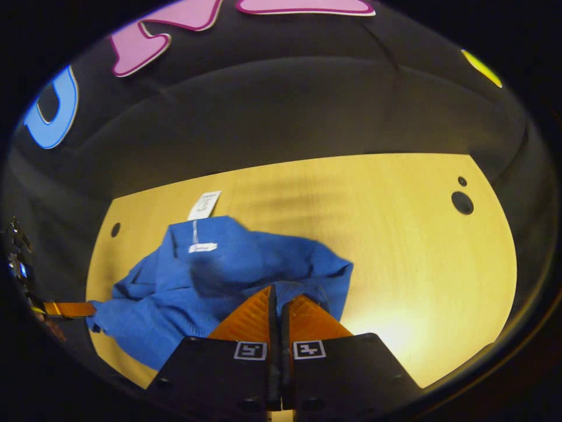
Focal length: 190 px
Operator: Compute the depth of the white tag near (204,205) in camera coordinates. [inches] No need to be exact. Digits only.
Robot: 13
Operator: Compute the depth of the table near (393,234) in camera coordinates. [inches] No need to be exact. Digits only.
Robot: 9
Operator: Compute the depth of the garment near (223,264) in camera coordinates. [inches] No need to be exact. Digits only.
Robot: 10
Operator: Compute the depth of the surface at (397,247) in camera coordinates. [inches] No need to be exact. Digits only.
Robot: 9
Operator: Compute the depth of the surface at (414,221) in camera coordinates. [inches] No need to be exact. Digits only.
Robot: 10
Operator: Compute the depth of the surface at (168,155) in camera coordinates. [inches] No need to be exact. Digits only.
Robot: 12
